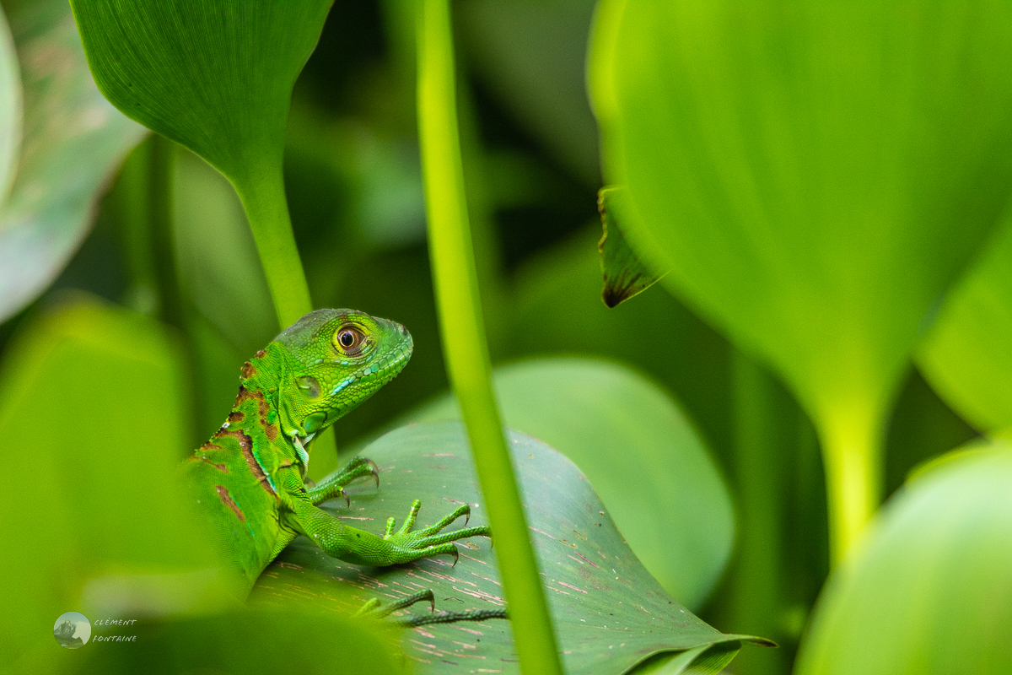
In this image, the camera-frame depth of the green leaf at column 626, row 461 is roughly twenty-three centimetres.
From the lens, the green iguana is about twenty-one centimetres away.
